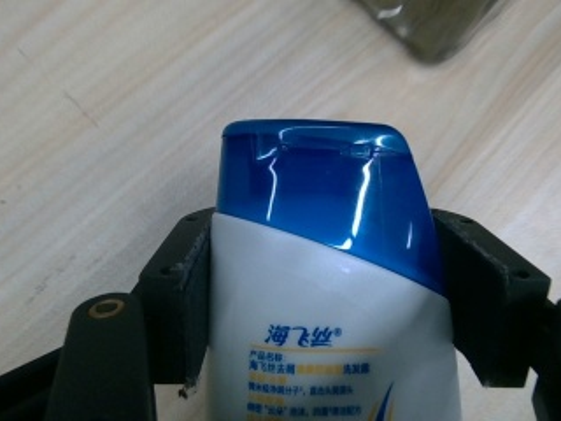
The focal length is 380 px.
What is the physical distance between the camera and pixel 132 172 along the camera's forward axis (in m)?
0.137

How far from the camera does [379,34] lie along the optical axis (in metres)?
0.148

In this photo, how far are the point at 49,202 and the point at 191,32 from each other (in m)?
0.082

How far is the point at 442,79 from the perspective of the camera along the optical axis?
0.475ft

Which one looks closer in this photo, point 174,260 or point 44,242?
point 174,260

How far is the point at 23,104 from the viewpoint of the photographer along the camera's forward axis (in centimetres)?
14.2

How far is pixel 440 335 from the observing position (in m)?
0.081

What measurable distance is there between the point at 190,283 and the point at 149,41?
0.113 m

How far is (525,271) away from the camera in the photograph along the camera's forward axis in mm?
69

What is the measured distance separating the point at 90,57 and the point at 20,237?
2.79 inches

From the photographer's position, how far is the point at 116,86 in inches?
5.64

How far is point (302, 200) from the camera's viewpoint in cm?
7.8

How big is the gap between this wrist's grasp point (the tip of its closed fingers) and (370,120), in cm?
5.4

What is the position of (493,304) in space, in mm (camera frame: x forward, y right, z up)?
(72, 41, -18)

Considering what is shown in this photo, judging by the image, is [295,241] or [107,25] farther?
[107,25]

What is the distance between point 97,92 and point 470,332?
0.144m

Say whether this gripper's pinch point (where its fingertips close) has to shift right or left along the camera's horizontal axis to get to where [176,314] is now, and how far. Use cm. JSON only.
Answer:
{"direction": "left", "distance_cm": 3.2}

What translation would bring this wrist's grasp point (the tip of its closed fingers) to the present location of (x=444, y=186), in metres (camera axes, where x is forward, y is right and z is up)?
(0.023, 0.047, 0.016)

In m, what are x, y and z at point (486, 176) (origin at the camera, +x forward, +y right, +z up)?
(0.137, 0.076, 0.013)

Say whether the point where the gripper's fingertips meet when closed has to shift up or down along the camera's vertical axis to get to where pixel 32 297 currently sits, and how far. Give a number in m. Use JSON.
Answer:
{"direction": "down", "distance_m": 0.021}

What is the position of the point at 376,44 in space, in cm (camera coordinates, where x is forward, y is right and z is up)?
(14.7, 3.7, 6.5)

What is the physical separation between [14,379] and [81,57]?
0.405 ft

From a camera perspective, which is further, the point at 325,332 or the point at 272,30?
the point at 272,30

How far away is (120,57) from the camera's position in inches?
5.73

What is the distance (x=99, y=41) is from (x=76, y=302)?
0.097 meters
